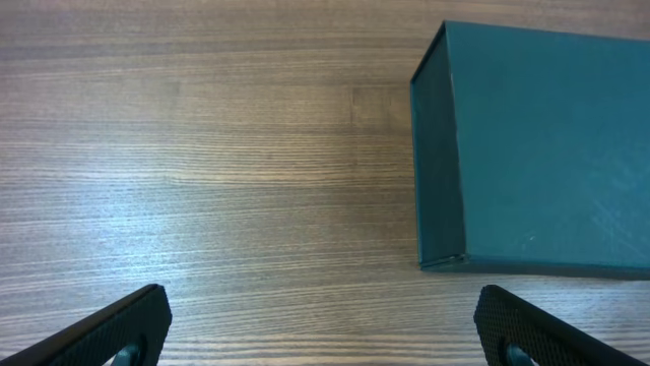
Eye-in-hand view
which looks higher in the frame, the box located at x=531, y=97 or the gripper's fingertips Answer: the box located at x=531, y=97
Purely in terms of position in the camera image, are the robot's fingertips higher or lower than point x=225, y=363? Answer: higher
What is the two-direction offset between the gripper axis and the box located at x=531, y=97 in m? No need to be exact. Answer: right by 0.15 / up by 0.02
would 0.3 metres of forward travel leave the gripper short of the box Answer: no
